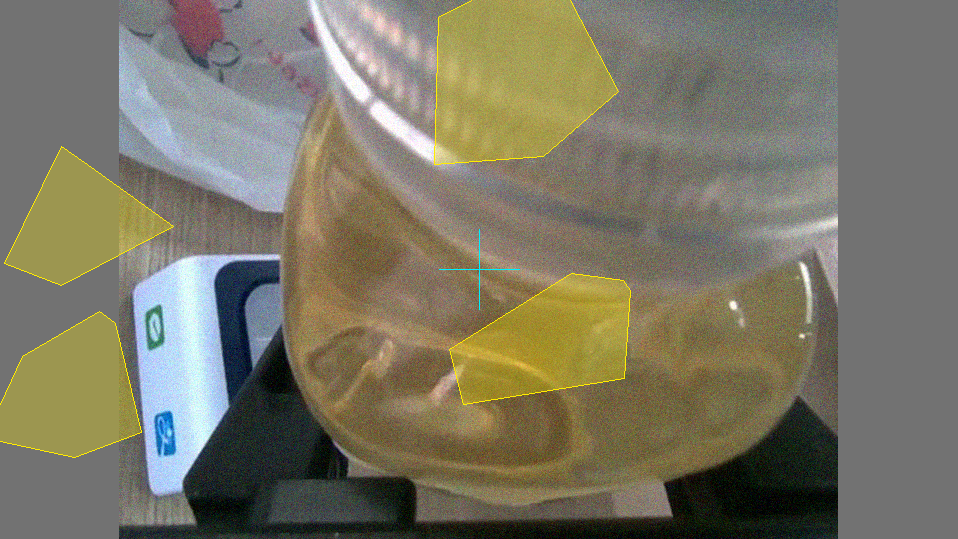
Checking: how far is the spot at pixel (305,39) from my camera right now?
13.7 inches.
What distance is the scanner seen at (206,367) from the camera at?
7.4 inches.
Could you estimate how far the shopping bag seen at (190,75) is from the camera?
10.7 inches.
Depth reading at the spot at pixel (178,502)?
8.3 inches.
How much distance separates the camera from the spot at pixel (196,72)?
10.9 inches.
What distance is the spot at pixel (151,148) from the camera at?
8.8 inches.
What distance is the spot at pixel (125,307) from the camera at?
8.6 inches.
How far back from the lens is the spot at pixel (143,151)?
8.9 inches.
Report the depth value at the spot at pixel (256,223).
11.1 inches.
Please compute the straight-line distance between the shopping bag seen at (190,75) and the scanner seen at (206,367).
7.2 inches.
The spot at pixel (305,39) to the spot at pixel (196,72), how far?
3.9 inches.
